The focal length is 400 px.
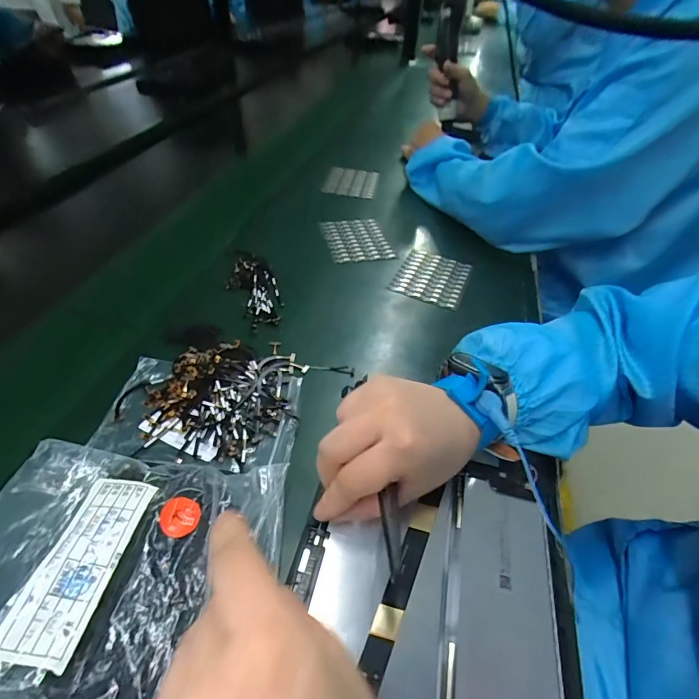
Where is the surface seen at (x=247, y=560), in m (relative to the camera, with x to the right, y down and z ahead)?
(-0.036, 0.073, 0.140)

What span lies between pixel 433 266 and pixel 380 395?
0.315m

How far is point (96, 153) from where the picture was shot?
1.491 m

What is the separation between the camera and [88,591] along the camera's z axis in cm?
21.6

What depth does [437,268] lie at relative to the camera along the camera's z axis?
507 millimetres

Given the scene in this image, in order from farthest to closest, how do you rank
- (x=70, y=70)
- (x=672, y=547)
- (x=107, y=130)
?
(x=107, y=130), (x=70, y=70), (x=672, y=547)

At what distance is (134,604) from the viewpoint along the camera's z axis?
0.221 meters

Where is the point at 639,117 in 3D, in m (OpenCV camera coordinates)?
(0.298, -0.238, 0.415)

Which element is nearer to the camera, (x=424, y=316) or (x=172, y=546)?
(x=172, y=546)

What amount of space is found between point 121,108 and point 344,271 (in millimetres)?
1410

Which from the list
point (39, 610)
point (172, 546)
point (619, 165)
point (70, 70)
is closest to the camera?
point (39, 610)

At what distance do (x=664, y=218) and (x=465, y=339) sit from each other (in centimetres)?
37.9

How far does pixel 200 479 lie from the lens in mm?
283

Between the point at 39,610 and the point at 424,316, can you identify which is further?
the point at 424,316

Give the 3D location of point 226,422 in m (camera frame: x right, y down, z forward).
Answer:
(-0.097, 0.057, 0.319)

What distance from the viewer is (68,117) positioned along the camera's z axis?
132.7cm

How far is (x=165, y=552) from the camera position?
0.240 meters

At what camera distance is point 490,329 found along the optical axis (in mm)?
307

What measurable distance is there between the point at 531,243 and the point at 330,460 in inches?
17.29

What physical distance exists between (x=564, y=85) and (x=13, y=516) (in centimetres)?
201.6

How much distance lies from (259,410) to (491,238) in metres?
0.393

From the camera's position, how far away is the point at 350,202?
0.628 m

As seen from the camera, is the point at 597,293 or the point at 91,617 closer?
the point at 91,617
